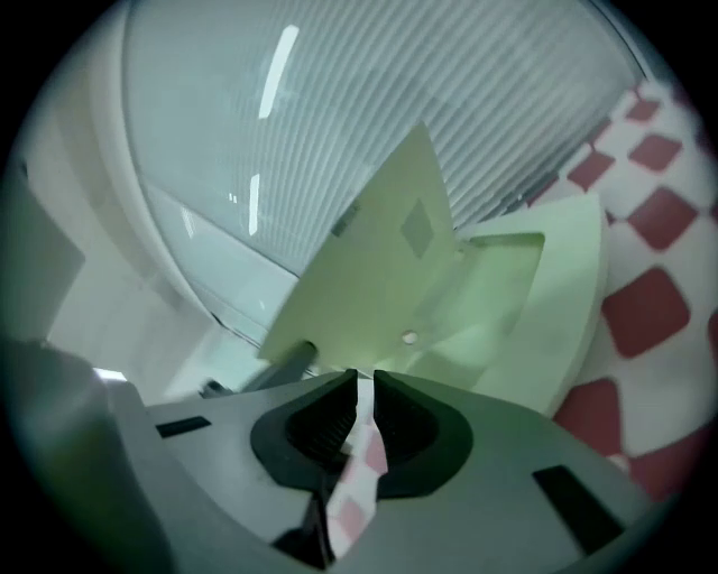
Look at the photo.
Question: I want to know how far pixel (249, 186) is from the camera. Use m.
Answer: 0.405 m

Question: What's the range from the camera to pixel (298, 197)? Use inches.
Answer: 15.8 in

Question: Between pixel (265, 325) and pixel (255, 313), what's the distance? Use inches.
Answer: 9.0 in

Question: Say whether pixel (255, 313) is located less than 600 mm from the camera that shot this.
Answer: No

